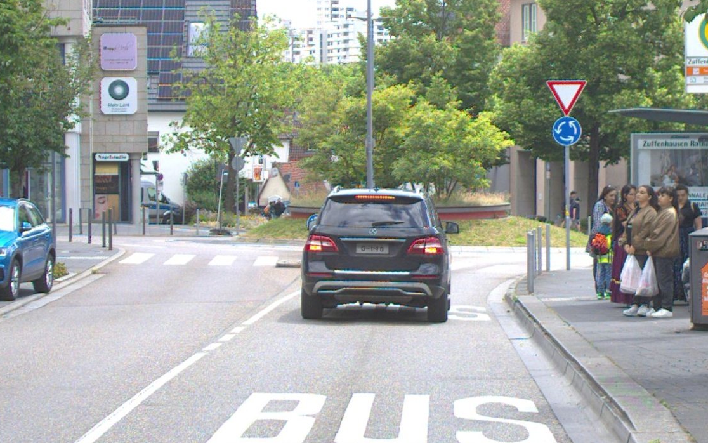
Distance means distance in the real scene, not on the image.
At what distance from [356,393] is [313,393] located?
1.20 ft

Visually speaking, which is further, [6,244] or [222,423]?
[6,244]

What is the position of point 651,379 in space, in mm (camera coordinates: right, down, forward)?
(2415, 1271, 17650)

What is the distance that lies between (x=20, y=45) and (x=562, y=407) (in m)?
13.5

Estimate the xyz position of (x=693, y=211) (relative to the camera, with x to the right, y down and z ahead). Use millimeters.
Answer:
(3988, -116, 25581)

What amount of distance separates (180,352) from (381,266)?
16.2 ft

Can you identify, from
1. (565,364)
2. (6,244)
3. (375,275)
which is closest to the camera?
(565,364)

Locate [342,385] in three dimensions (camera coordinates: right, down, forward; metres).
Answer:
(-0.10, 1.41, 18.87)

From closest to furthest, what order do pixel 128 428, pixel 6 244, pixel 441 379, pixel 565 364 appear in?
pixel 128 428 < pixel 441 379 < pixel 565 364 < pixel 6 244

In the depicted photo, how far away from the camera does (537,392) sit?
18461mm

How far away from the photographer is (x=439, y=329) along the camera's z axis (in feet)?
90.9

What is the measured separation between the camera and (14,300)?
35.1 m

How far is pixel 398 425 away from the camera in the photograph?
51.0 feet

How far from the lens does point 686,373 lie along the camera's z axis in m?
18.2

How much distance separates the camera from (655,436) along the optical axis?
44.3 ft

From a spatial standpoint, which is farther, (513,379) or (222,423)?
(513,379)

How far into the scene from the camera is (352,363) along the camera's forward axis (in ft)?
70.1

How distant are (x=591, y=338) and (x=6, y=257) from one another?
13294mm

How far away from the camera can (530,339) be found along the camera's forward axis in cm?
2613

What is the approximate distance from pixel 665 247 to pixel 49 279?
43.0ft

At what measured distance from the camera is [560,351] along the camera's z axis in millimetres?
23157

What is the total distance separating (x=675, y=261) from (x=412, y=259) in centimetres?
359
